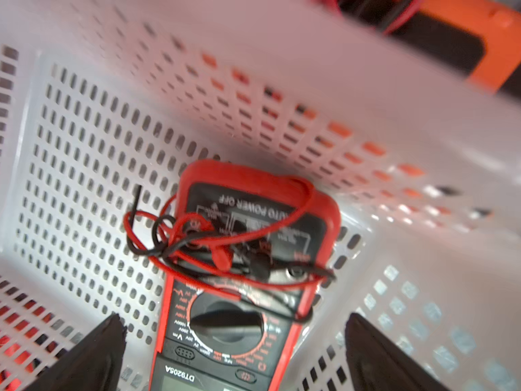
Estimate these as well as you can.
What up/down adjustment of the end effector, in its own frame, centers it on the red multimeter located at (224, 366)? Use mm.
down by 66 mm
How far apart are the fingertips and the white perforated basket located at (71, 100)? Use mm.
around 197 mm
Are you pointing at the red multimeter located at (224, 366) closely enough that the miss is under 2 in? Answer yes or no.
no
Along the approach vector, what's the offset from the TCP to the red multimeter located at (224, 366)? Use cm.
around 2.3 cm
